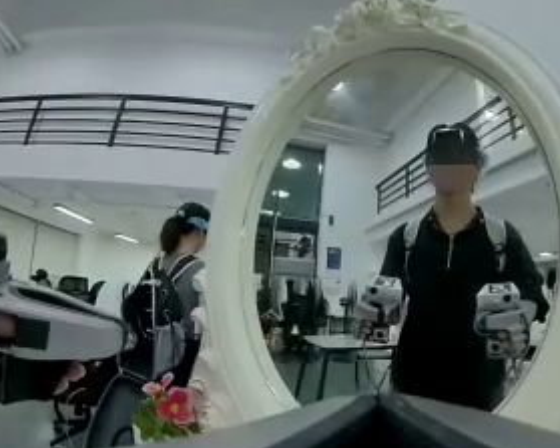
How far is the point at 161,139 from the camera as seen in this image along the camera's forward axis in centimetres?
400.6

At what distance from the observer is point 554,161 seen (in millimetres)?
218

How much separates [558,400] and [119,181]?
4.381 meters

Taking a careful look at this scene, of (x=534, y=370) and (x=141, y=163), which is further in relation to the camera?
(x=141, y=163)

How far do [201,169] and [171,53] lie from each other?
1.970m

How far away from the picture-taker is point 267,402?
1.275ft

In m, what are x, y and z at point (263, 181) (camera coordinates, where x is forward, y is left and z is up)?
(0.525, 0.028, 0.071)

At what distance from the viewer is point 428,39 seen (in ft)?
1.144

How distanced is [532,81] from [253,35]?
4.967 m

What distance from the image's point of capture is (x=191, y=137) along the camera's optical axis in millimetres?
4034

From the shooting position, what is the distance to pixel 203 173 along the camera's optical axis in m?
3.932

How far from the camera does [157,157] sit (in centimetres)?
395.3

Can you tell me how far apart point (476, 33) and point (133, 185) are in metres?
4.198

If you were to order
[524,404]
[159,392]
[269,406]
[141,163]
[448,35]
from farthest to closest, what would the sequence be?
[141,163] > [159,392] > [269,406] > [448,35] > [524,404]

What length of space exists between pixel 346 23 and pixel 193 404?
0.627m

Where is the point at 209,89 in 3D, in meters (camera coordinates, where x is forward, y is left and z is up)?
(4.222, 1.028, 1.842)

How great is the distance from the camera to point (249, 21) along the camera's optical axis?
4.245m

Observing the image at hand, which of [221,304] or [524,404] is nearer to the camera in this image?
[524,404]

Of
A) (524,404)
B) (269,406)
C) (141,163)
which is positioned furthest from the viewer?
(141,163)

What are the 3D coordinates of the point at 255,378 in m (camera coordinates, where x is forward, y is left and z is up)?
(0.415, 0.043, -0.218)

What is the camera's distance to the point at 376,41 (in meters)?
0.405

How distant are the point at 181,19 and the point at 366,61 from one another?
495.0 cm

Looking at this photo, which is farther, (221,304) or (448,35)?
(221,304)
